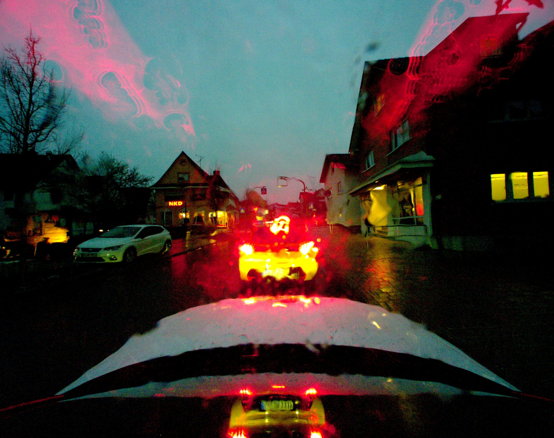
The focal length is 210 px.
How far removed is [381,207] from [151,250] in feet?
43.8

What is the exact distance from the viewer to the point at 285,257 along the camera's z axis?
437cm

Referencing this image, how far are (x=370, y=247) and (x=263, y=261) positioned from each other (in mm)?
6301

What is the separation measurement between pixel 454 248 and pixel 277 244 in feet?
26.2

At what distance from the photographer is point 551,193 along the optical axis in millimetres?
8141

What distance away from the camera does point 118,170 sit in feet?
51.3

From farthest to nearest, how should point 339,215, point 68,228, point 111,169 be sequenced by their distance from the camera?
point 339,215 → point 111,169 → point 68,228

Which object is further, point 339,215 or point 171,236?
point 339,215

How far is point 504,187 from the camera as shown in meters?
8.19

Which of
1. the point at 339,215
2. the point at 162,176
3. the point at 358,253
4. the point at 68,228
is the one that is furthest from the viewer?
the point at 162,176

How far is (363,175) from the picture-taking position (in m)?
16.3

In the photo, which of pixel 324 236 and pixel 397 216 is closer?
pixel 397 216

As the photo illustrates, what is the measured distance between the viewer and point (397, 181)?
10852 mm

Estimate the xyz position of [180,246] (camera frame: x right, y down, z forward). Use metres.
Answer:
(-6.08, 1.75, 12.57)

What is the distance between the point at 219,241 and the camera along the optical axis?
52.4 feet

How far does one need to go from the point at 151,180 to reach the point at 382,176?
1666 cm

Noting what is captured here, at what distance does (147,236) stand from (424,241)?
464 inches

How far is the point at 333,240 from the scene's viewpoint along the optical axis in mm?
12779

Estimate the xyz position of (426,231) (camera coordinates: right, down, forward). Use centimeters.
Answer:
(599, 56, 852)

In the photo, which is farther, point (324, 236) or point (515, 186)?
point (324, 236)

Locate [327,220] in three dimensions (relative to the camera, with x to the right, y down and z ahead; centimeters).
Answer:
(656, 41, 2915)

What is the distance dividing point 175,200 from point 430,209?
35000mm

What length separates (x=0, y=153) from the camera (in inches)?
200
